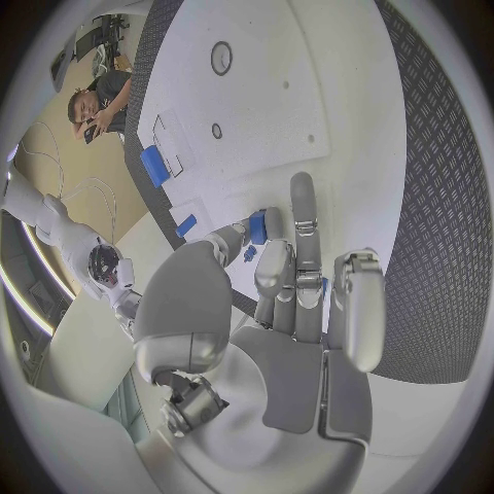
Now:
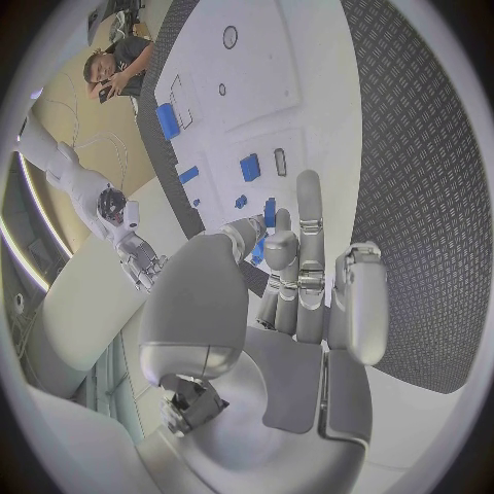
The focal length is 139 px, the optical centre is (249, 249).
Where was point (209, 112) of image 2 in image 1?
[202, 158]
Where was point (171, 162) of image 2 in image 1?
[165, 208]
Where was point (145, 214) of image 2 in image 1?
[145, 252]
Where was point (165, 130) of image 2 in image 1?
[153, 177]
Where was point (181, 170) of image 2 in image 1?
[178, 221]
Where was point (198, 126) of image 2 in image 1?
[190, 172]
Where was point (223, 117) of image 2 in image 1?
[222, 165]
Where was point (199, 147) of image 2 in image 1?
[194, 196]
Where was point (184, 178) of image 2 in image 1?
[182, 230]
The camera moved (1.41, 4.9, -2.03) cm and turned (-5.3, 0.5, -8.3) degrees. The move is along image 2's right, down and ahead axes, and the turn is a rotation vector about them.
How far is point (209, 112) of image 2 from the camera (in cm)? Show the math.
In image 1: (202, 158)
Lens distortion: too large to triangulate
Depth by eye: about 15.4 cm
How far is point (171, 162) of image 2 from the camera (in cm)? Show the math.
In image 1: (165, 208)
Lens distortion: too large to triangulate
Depth by eye: about 34.4 cm
